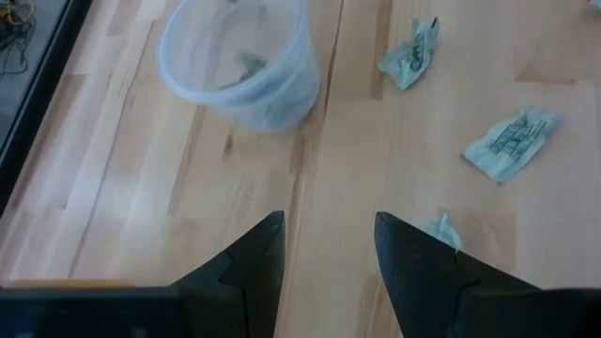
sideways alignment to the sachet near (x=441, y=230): 8 centimeters to the right
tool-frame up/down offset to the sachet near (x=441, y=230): 4 centimeters down
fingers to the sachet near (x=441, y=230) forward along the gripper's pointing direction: 7 centimeters
